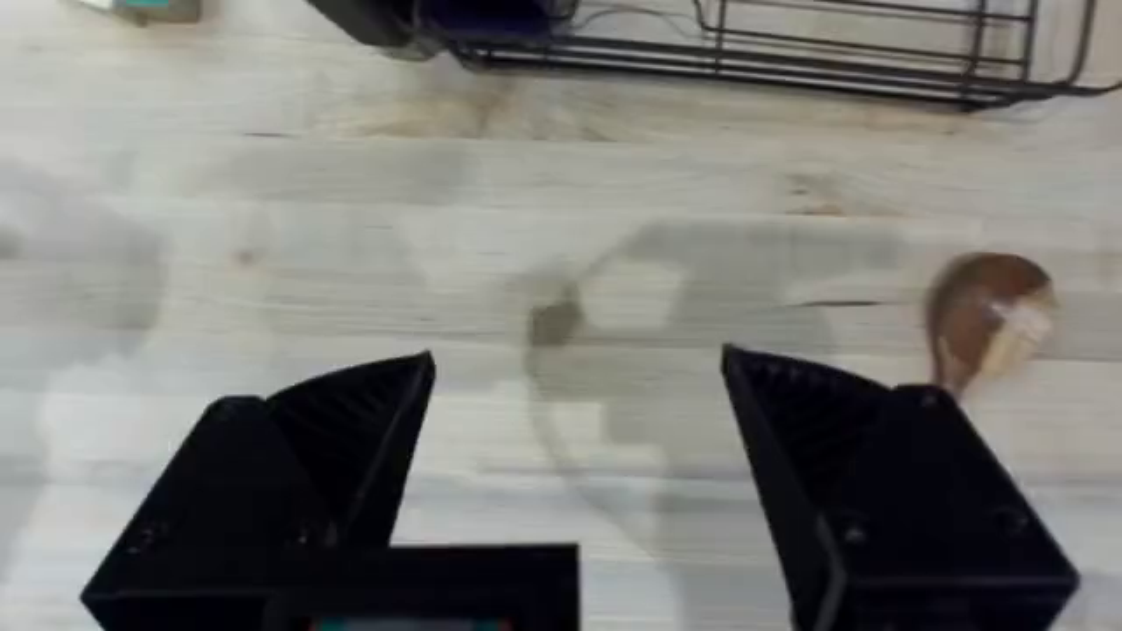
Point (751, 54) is 1.8 centimeters above the table.
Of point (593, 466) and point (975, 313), point (593, 466) is lower.
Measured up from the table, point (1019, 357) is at 1.9 centimeters.
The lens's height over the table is 43.3 centimeters.
